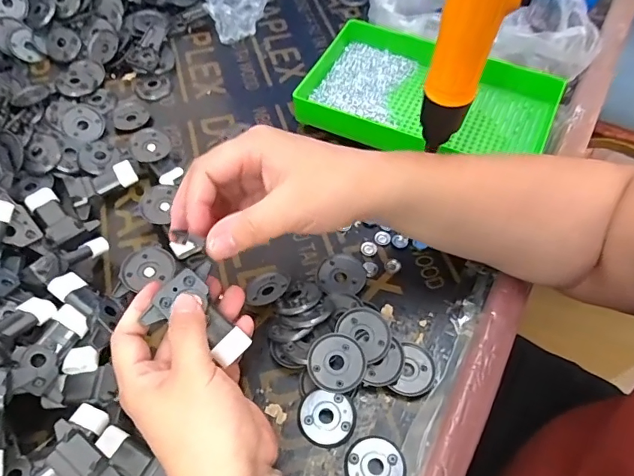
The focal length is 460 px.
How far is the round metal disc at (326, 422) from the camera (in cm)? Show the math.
Edge pixels: (325, 390), (325, 448)
Actual size ≈ 4.2 cm
Size in pixels = 448 - 390 = 58 px
Depth = focal length * actual size / size in pixels = 460 * 4.2 / 58 = 33.3 cm
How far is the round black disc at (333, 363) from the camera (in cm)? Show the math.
Edge pixels: (335, 333), (335, 393)
Actual size ≈ 4.5 cm
Size in pixels = 393 - 333 = 60 px
Depth = focal length * actual size / size in pixels = 460 * 4.5 / 60 = 34.5 cm
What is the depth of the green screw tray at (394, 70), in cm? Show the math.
Edge pixels: (308, 72), (547, 139)
Actual size ≈ 26.6 cm
Size in pixels = sqrt((547 - 308)^2 + (139 - 72)^2) = 248 px
Depth = focal length * actual size / size in pixels = 460 * 26.6 / 248 = 49.3 cm
